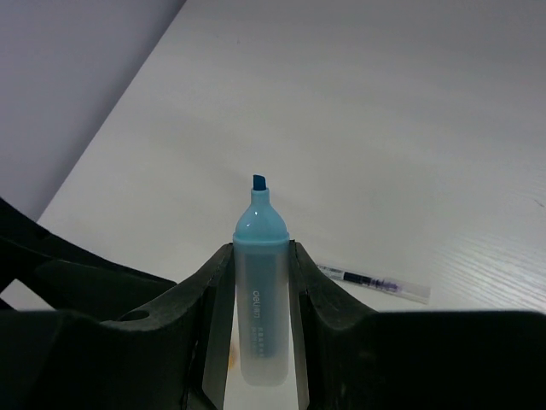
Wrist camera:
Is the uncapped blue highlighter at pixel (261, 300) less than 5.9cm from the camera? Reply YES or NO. NO
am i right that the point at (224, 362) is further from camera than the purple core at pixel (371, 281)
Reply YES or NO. NO
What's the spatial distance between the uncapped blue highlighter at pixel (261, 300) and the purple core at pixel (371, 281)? 0.224m
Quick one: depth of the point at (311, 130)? 0.433m
